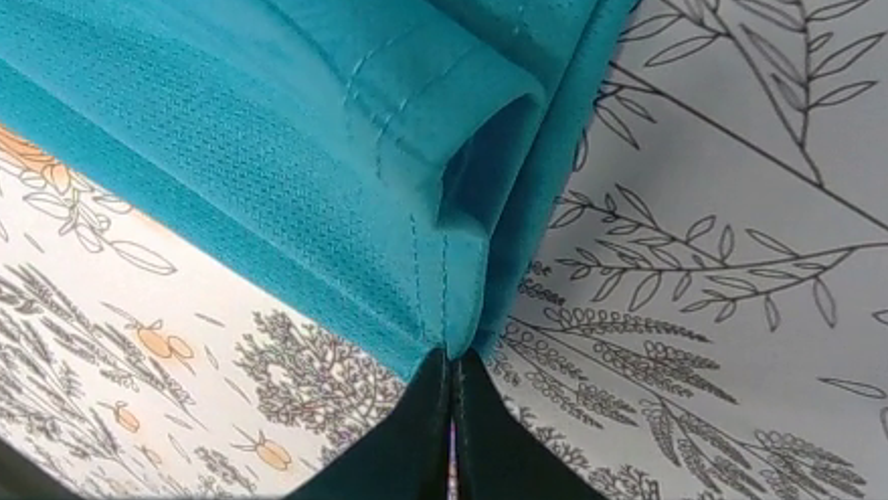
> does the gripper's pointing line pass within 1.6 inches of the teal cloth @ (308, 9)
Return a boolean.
false
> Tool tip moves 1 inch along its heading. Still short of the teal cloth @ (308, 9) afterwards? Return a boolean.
false
